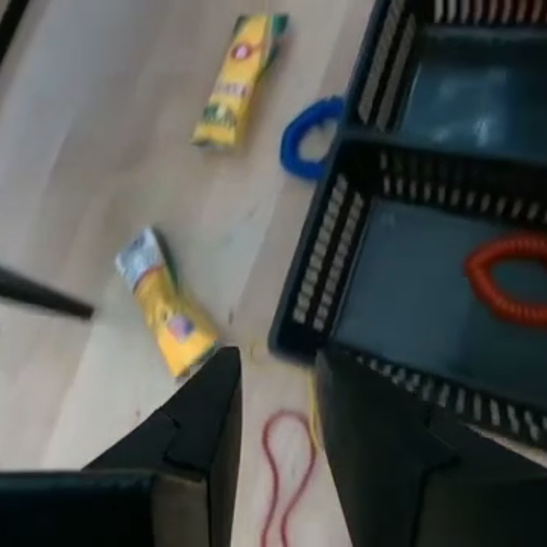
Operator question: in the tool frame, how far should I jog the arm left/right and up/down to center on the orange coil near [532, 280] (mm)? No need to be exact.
134 mm to the right, then 25 mm down
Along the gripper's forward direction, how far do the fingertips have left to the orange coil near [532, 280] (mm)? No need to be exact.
~123 mm
